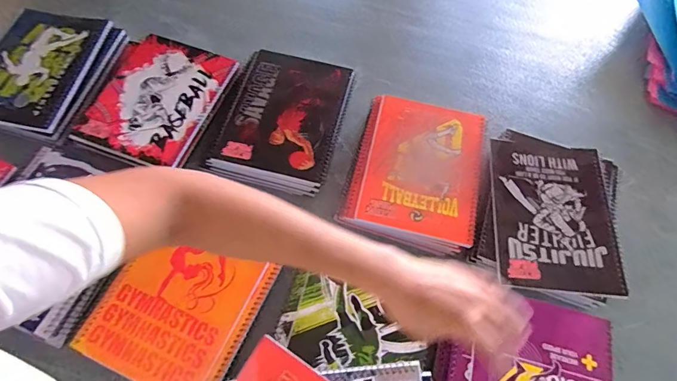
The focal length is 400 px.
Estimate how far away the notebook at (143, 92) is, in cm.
56.4
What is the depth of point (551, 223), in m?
0.503
